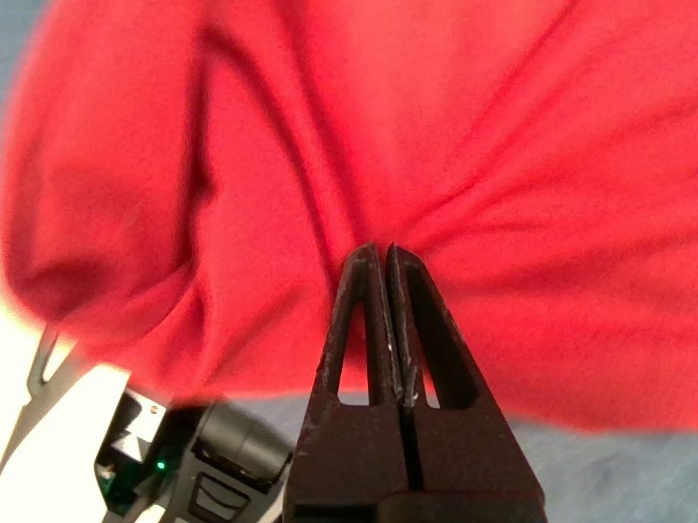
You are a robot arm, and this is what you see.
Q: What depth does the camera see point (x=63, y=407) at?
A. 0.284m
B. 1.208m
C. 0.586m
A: C
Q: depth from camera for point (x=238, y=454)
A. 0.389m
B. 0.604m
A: B
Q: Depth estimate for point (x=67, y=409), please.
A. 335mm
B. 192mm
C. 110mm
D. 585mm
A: D
